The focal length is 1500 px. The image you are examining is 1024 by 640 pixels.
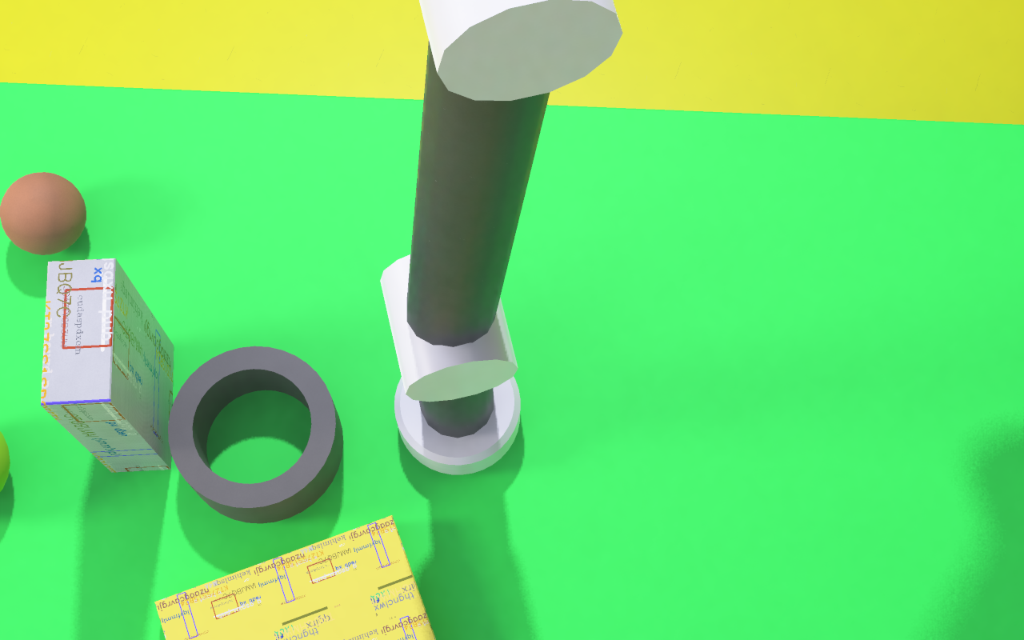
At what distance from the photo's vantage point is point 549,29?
48.6 centimetres

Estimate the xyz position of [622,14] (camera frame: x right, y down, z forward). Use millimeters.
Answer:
(133, -368, 1804)

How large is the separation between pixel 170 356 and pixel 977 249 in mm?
564

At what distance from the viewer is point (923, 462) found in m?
1.00

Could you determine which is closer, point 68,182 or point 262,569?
point 262,569

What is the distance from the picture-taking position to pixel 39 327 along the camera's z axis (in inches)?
40.66

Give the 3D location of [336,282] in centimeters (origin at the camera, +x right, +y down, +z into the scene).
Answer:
(-12.2, -2.6, 104.4)

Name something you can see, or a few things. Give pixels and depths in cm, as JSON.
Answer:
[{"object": "box", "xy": [106, 366], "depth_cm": 85.3}]

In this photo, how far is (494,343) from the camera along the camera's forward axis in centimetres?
80.5

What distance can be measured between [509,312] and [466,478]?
0.12m

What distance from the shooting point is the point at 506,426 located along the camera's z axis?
974 mm

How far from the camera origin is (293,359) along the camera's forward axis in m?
0.97

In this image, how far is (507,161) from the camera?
59.7 cm

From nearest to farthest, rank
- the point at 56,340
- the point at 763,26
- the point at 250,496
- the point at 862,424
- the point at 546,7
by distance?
the point at 546,7 < the point at 56,340 < the point at 250,496 < the point at 862,424 < the point at 763,26

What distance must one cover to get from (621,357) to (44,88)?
0.46 m

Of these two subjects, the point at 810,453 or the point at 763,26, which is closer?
the point at 810,453

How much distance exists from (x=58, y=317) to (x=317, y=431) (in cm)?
18.2

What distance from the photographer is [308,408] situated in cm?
100.7
